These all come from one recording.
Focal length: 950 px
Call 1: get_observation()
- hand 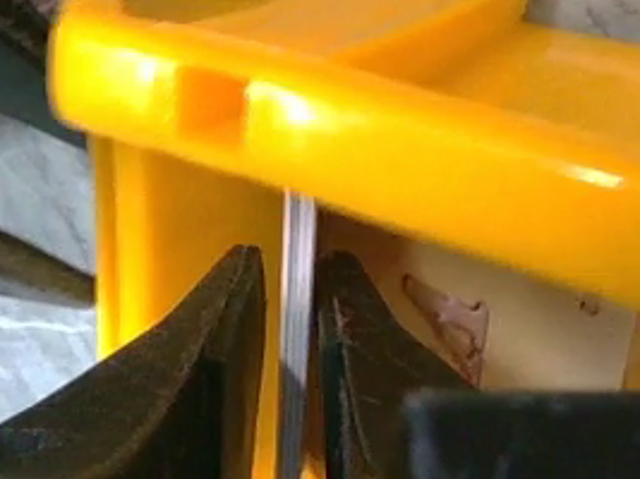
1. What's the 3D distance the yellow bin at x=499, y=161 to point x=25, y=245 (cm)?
10.3
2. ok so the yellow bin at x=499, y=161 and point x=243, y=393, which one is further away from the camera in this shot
point x=243, y=393
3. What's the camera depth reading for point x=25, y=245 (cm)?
15.0
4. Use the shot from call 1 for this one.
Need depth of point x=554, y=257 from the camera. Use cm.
6.7
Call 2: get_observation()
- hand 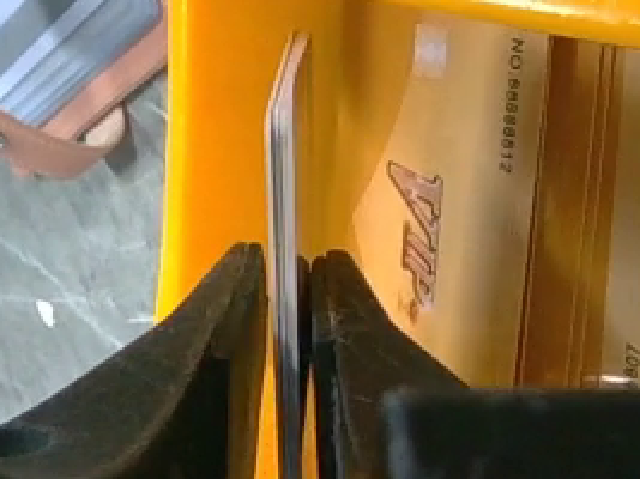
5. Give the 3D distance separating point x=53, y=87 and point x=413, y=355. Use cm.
21.0
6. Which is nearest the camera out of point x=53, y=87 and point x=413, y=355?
point x=413, y=355
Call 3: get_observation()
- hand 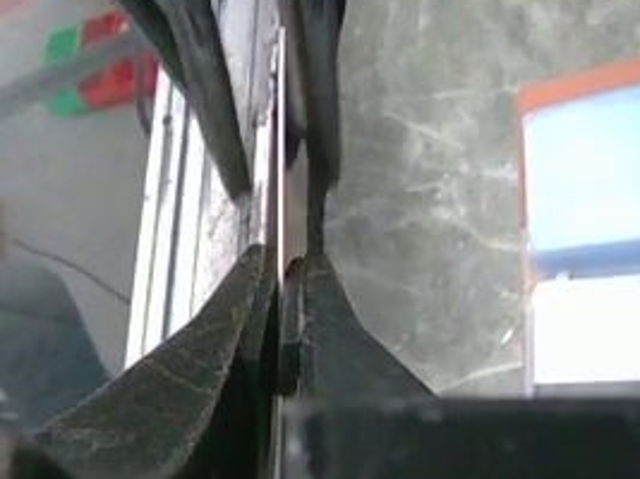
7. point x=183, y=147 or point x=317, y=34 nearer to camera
point x=317, y=34
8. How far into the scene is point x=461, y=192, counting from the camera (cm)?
39.0
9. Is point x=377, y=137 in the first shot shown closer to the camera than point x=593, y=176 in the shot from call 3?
Yes
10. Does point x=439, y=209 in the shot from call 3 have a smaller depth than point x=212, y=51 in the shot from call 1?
No
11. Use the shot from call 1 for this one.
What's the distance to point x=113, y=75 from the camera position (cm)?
7.9
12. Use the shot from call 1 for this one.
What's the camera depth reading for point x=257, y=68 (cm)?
7.4
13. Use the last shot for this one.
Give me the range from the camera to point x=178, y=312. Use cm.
47.5
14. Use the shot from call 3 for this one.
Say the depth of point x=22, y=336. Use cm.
56.7
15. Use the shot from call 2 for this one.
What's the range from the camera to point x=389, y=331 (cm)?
10.7
